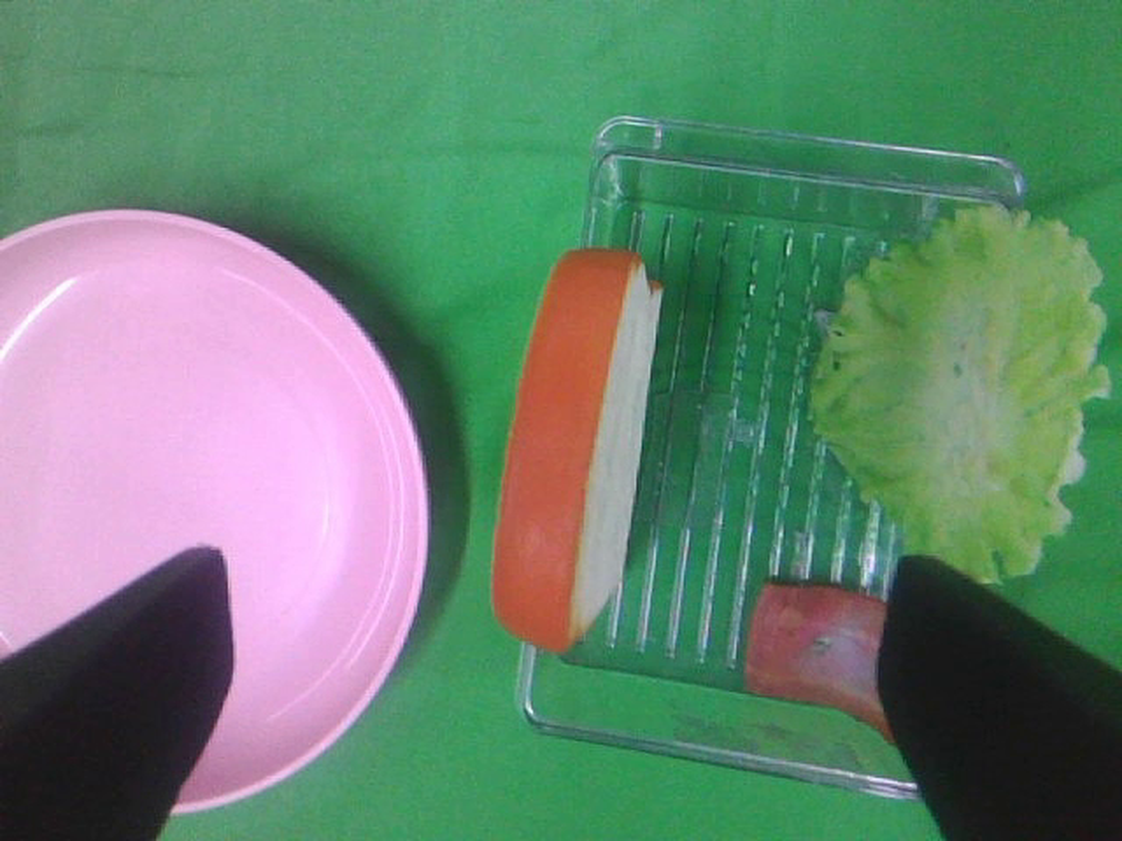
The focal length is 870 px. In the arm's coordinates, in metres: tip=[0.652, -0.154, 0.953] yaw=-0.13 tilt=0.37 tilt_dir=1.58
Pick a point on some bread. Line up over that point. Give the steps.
Bread: at (579, 438)
Spot straight below the gripper: (572, 531)
Error right in the image ≈ 0.001 m
Error up in the image ≈ 0.020 m
Image right, in the arm's axes = (cos(yaw), sin(yaw)) = (cos(-0.13), sin(-0.13)) = (0.992, -0.130)
Image up, in the arm's axes = (-sin(yaw), cos(yaw)) = (0.130, 0.992)
Move = error right · image right + error up · image up = 0.001 · (0.992, -0.130) + 0.020 · (0.130, 0.992) = (0.004, 0.020) m
Target = tip + move = (0.652, -0.154) + (0.004, 0.020) = (0.656, -0.134) m
Length of the move = √(0.004² + 0.020²) = 0.02040 m
Lined up to begin with (within 0.02 m)? 0.02040 ≥ 0.02, so no
